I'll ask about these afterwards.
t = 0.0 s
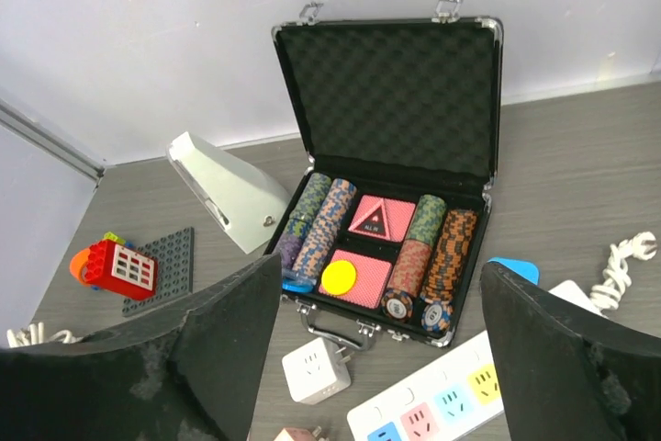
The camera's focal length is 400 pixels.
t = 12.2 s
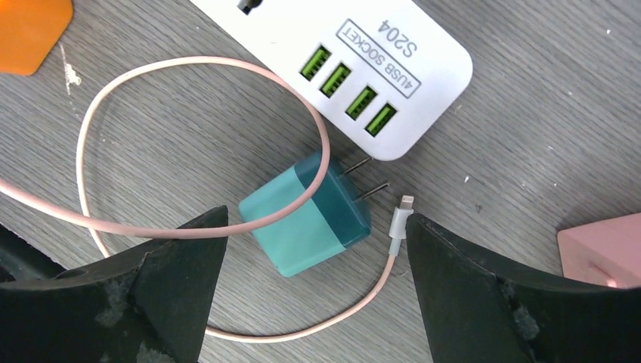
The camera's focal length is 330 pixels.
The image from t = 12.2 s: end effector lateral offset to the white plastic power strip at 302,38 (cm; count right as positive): -0.4
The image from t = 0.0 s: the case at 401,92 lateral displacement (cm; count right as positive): 1.9
